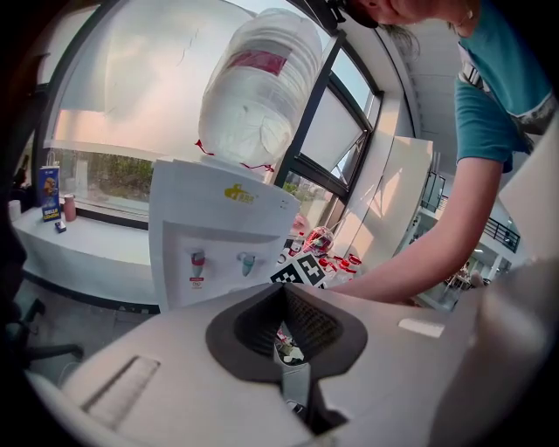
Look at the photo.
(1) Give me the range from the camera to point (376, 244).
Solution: 108.5 cm
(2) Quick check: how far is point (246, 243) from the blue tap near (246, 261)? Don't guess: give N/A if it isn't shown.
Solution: 4.1 cm
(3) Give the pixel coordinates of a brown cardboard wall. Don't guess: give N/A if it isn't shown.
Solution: N/A
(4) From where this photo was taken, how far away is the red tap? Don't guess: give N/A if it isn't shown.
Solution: 21.4 cm
